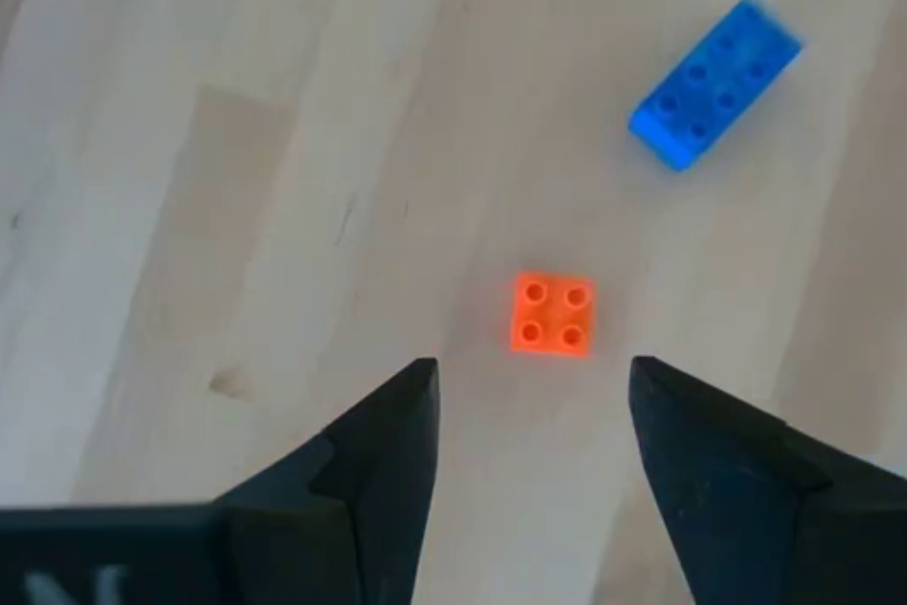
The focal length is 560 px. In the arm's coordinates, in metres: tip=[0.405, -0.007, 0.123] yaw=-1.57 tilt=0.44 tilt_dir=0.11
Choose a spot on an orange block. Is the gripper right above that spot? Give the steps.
Orange block: at (552, 297)
Spot straight below the gripper: (529, 362)
Offset right in the picture ≈ 0.009 m
Offset up in the picture ≈ 0.027 m
Picture right, in the arm's axes = (cos(yaw), sin(yaw)) = (cos(-1.57), sin(-1.57)) = (0.001, -1.000)
Picture up, in the arm's axes = (-sin(yaw), cos(yaw)) = (1.000, 0.001)
Move = offset right × picture right + offset up × picture up = 0.009 × (0.001, -1.000) + 0.027 × (1.000, 0.001) = (0.027, -0.009) m
Target = tip + move = (0.405, -0.007) + (0.027, -0.009) = (0.432, -0.016) m
Length of the move = √(0.027² + (-0.009)²) = 0.028 m
Lined up (within 0.02 m)? 0.028 ≥ 0.02, so no
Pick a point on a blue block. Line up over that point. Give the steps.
Blue block: at (736, 62)
Spot straight below the gripper: (529, 362)
Offset right in the picture ≈ 0.082 m
Offset up in the picture ≈ 0.121 m
Picture right, in the arm's axes = (cos(yaw), sin(yaw)) = (cos(-1.57), sin(-1.57)) = (0.001, -1.000)
Picture up, in the arm's axes = (-sin(yaw), cos(yaw)) = (1.000, 0.001)
Move = offset right × picture right + offset up × picture up = 0.082 × (0.001, -1.000) + 0.121 × (1.000, 0.001) = (0.121, -0.082) m
Target = tip + move = (0.405, -0.007) + (0.121, -0.082) = (0.526, -0.089) m
Length of the move = √(0.121² + (-0.082)²) = 0.146 m
Lined up before the move (within 0.02 m)? 0.146 ≥ 0.02, so no
